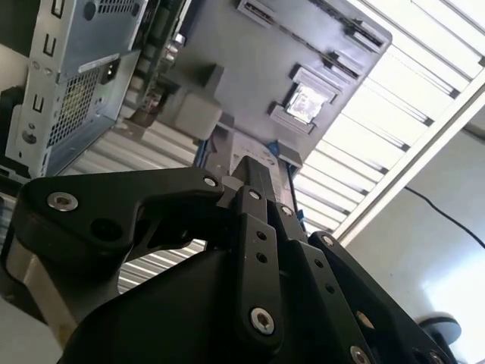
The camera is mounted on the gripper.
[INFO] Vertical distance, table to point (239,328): 317 mm
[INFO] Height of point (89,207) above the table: 293 mm
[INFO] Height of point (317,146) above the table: 0 mm
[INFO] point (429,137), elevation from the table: 0 mm
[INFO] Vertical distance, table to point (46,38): 172 mm
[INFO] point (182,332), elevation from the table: 316 mm
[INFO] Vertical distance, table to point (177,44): 73 mm
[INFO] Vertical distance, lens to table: 352 mm
